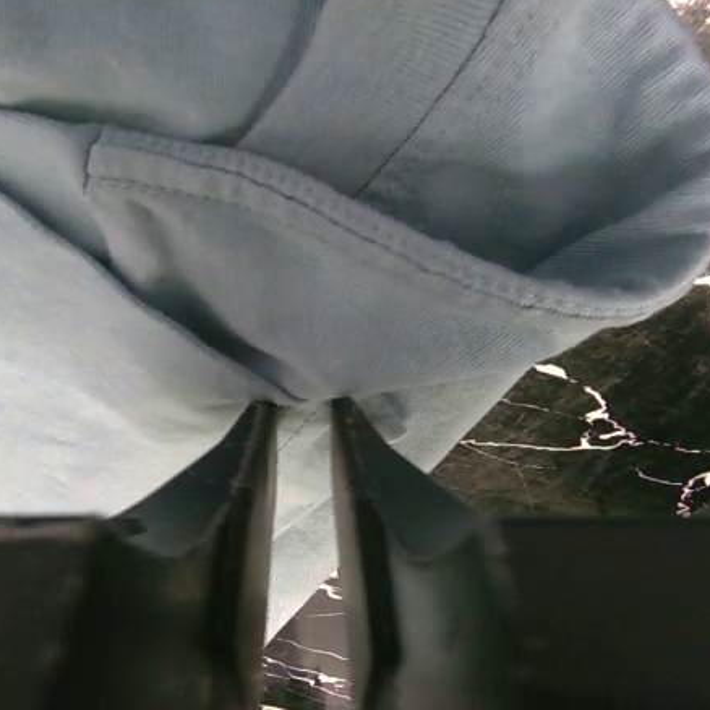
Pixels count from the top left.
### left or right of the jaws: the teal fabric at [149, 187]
left

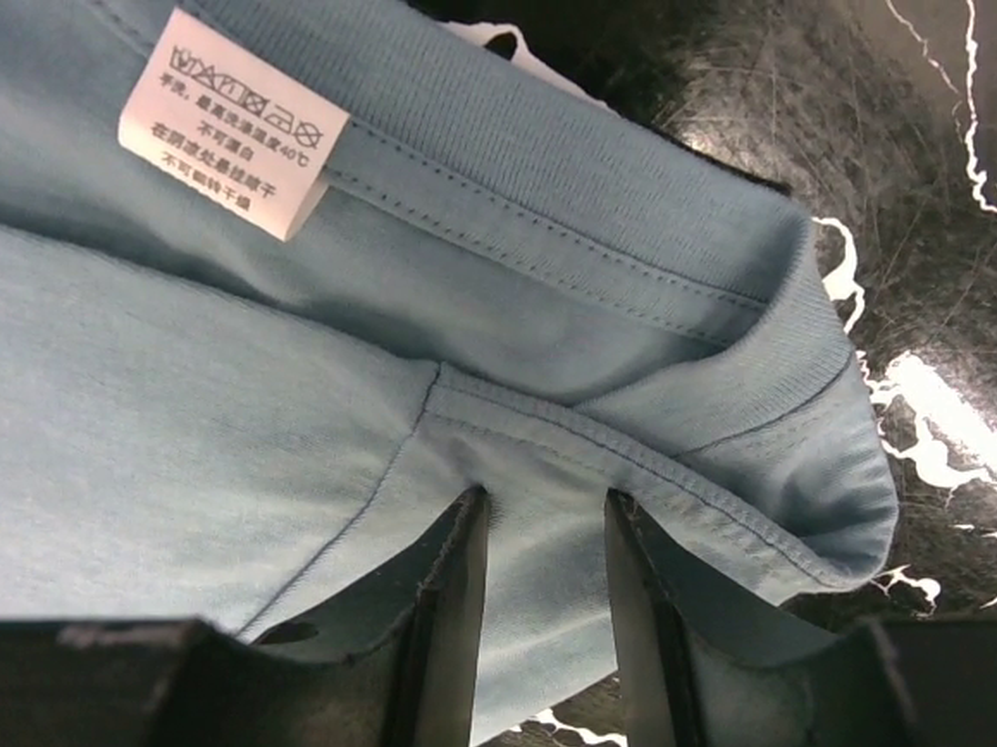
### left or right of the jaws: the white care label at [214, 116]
left

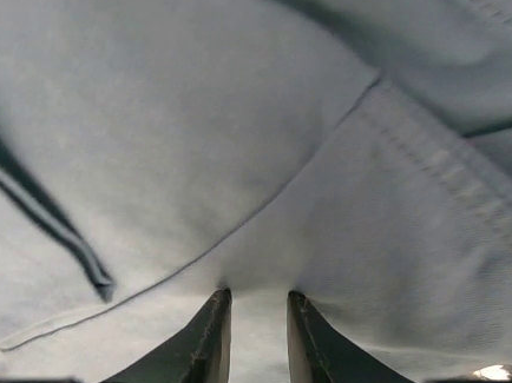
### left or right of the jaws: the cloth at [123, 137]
left

